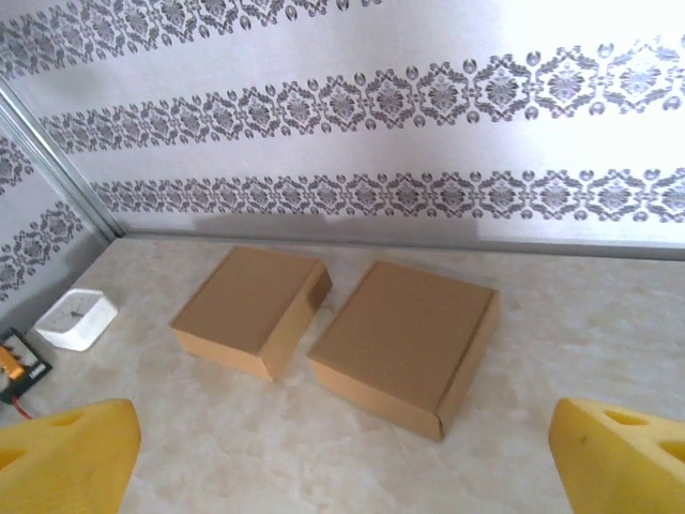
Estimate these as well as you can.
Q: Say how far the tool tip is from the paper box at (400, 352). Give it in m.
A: approximately 0.332 meters
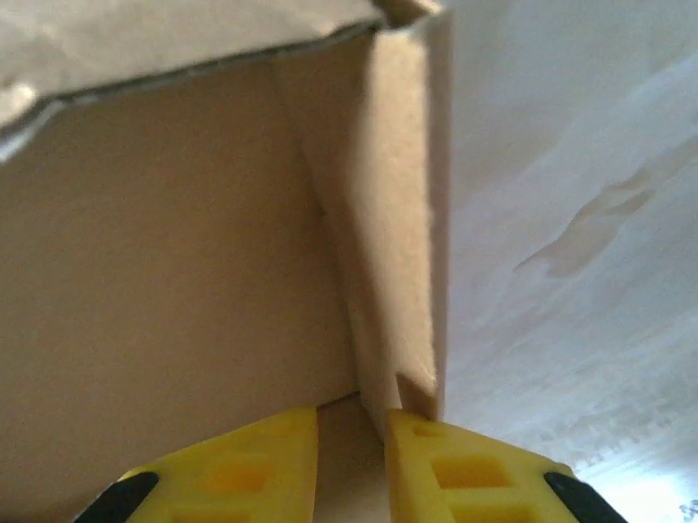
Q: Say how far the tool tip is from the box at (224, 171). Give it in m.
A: approximately 0.063 meters
